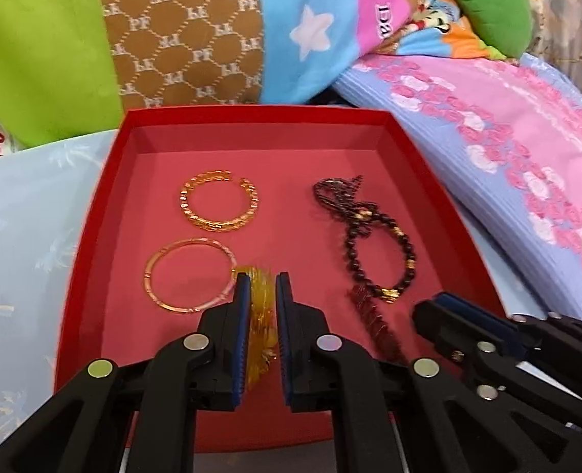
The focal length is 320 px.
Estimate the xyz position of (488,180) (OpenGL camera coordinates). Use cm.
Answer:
(18.6, 4.6, -25.0)

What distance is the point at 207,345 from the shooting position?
0.252ft

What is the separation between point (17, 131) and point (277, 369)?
0.32 m

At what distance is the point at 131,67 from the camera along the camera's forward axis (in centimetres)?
22.3

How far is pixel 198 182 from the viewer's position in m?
0.25

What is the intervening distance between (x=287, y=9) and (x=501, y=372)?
1.052 feet

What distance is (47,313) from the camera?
16.5cm

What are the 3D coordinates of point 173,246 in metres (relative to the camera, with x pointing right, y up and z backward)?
(-0.082, -0.009, -0.211)

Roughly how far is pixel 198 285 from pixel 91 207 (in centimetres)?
8.5

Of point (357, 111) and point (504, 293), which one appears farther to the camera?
point (357, 111)

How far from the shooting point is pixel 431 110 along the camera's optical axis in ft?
1.00

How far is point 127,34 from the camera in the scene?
201 millimetres

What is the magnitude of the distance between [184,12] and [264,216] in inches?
7.45

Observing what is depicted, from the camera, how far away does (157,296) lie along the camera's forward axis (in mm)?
189

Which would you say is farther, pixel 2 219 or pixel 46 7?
pixel 2 219

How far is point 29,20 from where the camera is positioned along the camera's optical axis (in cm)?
14.4

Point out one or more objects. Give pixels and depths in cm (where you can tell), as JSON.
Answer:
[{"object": "patterned gold cuff", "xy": [218, 200], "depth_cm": 24.3}, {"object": "red tray", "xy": [93, 256], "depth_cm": 16.3}, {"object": "thin gold bangle", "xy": [190, 274]}]

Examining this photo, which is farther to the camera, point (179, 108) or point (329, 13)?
point (329, 13)
